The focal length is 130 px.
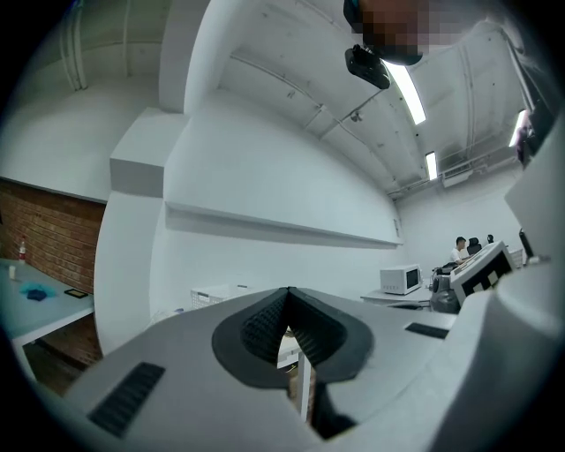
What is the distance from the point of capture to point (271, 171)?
47.11 inches

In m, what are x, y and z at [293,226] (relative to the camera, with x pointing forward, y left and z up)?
(1.271, -0.081, -0.022)

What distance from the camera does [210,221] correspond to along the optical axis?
0.961 metres

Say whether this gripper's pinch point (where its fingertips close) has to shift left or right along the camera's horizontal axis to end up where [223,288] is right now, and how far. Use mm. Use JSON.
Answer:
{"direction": "left", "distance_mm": 432}

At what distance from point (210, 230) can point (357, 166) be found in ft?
9.605

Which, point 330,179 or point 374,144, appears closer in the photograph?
point 330,179

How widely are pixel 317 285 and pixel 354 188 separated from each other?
5.598 feet

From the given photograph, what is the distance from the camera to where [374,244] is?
2.394 m

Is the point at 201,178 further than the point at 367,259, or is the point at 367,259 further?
the point at 367,259

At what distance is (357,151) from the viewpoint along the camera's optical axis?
7.163ft

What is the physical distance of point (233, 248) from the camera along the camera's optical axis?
3.302 feet

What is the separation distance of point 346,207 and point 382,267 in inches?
71.06

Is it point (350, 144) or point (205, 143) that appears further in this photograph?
point (350, 144)

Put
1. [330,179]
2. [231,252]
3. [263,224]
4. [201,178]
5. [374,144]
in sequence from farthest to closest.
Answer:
[374,144]
[330,179]
[263,224]
[231,252]
[201,178]

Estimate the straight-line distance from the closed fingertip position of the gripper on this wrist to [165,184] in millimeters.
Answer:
952

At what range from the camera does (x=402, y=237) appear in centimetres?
337.6

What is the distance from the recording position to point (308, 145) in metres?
1.683

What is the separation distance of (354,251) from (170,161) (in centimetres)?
233.7

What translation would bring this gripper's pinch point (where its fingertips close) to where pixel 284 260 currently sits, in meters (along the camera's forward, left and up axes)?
(1.114, 0.011, -0.293)

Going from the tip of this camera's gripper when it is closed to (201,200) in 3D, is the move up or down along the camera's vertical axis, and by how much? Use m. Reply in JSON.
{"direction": "up", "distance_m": 0.211}

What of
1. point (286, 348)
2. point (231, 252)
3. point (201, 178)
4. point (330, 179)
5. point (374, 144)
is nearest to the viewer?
point (286, 348)

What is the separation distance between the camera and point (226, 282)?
90.5cm

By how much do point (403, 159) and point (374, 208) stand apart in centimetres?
141.2

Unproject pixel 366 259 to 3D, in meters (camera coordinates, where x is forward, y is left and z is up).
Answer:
(2.067, -1.420, -0.626)

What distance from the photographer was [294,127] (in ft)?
5.359

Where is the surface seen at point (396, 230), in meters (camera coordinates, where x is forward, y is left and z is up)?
(3.123, -3.158, -0.191)

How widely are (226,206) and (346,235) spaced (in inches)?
58.31
